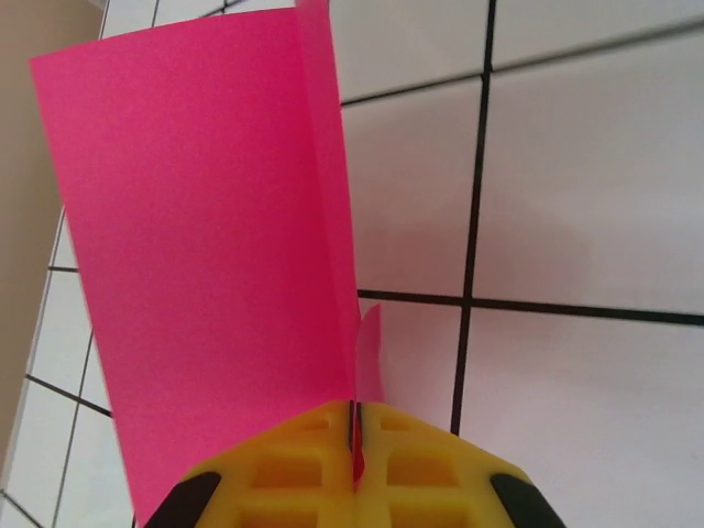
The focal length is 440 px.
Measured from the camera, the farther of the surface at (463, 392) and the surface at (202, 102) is the surface at (463, 392).
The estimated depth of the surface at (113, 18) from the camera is four hundred twenty-eight millimetres.
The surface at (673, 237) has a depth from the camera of one hundred forty-one millimetres.
